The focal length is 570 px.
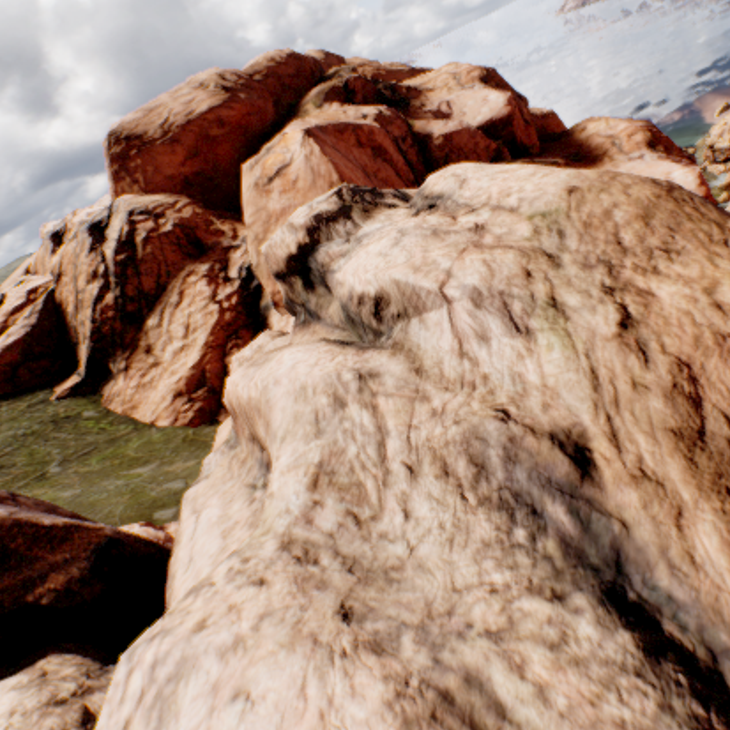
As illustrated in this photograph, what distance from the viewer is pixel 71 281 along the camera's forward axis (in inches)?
1547

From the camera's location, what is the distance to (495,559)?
2.13 metres

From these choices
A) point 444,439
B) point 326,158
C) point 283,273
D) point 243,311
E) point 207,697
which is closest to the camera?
point 207,697

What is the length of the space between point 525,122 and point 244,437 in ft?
161

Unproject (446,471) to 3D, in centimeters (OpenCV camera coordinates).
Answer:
(35, 42, 240)

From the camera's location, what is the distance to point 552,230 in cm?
279

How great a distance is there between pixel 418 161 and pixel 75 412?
2713 centimetres

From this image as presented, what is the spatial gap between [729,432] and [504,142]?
4616 cm

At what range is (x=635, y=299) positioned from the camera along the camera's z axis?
2.30 metres

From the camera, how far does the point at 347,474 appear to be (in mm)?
2733

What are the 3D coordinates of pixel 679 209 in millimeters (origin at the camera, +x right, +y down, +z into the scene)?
(1541, -762, 2564)

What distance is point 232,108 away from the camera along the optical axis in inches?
1524

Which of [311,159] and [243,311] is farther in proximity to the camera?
[243,311]

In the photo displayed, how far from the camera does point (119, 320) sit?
120ft

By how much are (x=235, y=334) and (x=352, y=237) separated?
30.9m

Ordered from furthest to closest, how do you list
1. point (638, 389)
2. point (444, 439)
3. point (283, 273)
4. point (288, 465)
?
point (283, 273)
point (288, 465)
point (444, 439)
point (638, 389)

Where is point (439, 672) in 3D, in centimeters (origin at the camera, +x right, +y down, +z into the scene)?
(22, 86, 172)

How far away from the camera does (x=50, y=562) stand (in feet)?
12.4

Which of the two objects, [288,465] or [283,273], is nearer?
[288,465]

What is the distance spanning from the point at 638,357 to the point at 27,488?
3068 cm

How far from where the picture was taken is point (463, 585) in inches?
83.4

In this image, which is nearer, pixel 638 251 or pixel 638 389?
pixel 638 389

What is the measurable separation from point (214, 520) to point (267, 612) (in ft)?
6.29
